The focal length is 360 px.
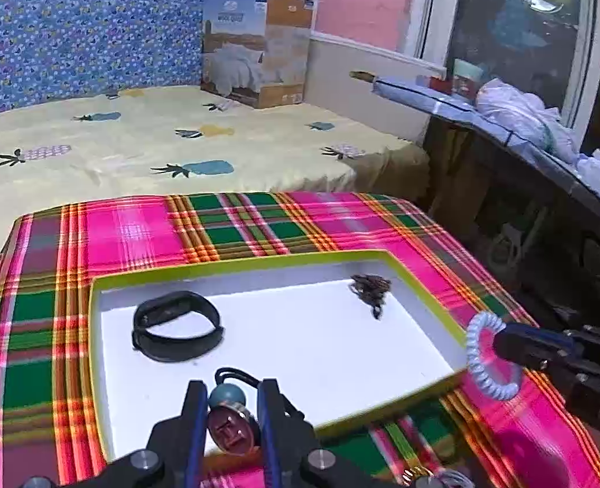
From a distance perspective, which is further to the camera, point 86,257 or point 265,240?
point 265,240

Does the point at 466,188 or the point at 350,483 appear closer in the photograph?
the point at 350,483

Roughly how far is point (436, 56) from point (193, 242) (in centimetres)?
145.0

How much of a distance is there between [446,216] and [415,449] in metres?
1.165

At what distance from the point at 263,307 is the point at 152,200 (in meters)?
0.212

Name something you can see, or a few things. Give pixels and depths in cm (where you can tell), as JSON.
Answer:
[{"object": "black cord", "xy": [230, 422]}, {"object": "dark trinket", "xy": [371, 290], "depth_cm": 32.3}, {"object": "black band", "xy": [176, 325]}]

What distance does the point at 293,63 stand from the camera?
4.694 ft

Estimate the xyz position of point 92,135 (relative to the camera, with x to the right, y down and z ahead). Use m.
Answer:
(-0.546, -0.321, 0.823)

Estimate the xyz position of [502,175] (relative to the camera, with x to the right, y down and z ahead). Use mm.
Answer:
(797, -290, 1210)

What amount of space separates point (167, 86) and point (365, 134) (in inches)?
34.68

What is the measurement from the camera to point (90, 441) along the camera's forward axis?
15.4cm

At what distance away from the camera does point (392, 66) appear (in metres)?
1.300

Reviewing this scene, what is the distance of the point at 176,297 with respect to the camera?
0.251 m

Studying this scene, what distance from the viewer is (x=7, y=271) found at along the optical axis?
24.5cm

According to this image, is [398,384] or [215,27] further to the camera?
[215,27]

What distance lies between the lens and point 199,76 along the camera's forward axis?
1.533 m

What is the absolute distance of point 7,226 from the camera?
1.343ft

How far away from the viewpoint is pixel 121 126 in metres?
0.917
